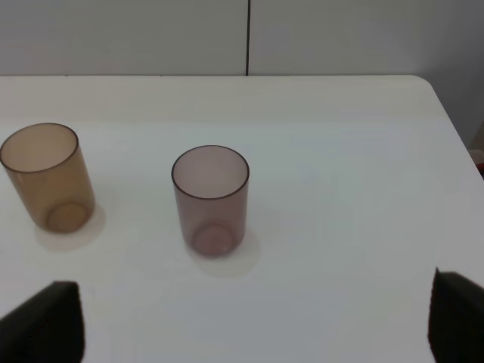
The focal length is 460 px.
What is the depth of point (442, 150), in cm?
56.4
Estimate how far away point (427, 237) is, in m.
0.471
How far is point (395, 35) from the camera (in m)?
0.636
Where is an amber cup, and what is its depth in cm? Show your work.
Pixel: (49, 178)
Opposite edges: (26, 127), (81, 226)
Apparent size = √((81 - 26)² + (226 - 127)²) = 113 px
True size ≈ 10.6 cm
Depth = focal length · true size / apparent size = 460 · 10.6 / 113 = 43.2 cm
